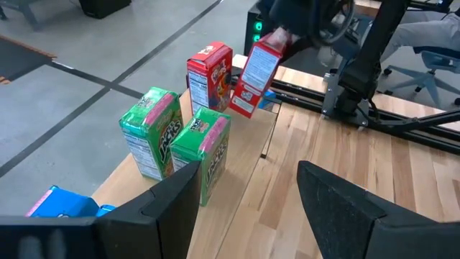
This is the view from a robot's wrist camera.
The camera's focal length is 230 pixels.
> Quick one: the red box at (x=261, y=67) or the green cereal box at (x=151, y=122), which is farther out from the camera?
That's the red box.
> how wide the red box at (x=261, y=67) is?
Around 43mm across.
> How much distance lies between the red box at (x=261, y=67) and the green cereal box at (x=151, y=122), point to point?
~166mm
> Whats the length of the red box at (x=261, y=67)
Somewhere around 137mm.
